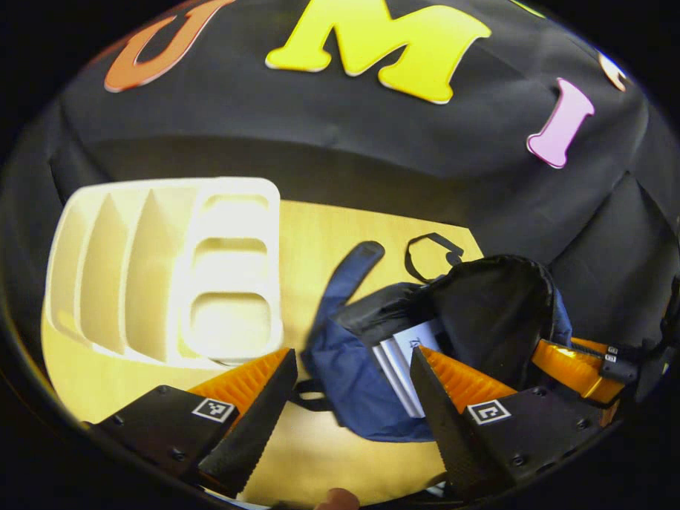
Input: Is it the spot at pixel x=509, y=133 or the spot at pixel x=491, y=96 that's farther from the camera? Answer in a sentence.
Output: The spot at pixel x=509, y=133 is deeper.
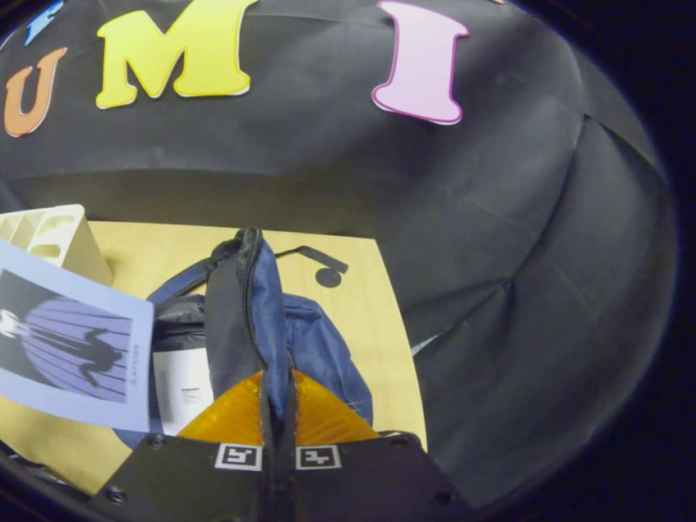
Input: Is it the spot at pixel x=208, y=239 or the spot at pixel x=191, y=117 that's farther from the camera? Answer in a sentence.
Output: The spot at pixel x=208, y=239 is deeper.
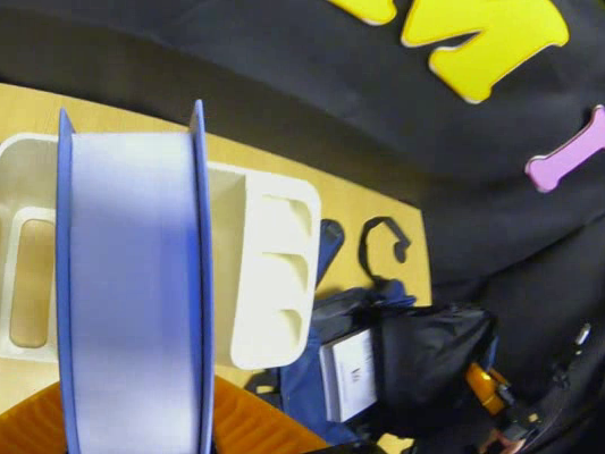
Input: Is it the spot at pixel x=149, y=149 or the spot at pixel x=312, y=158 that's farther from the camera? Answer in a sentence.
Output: The spot at pixel x=312, y=158 is deeper.
